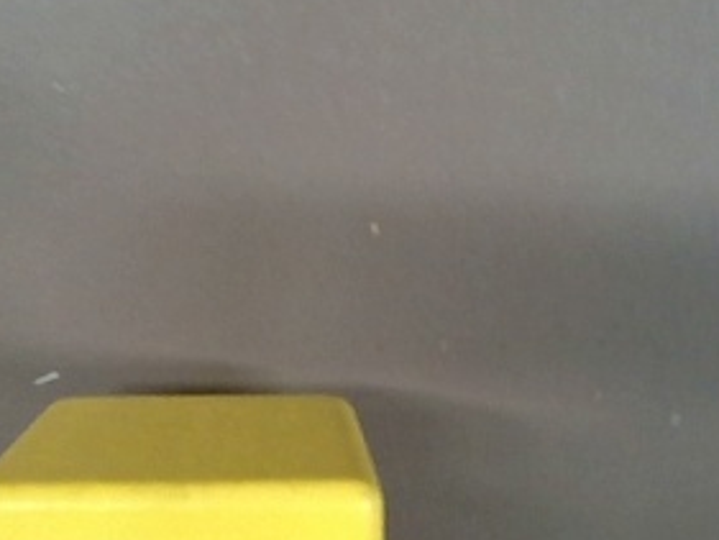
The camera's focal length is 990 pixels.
### depth from camera for the point at (594,300)
18.3 cm.

### depth from camera for the point at (198,244)
17.6 cm.

### depth from camera for the point at (129,121)
17.1 cm.

### depth from camera for the point at (203,505)
12.2 cm.

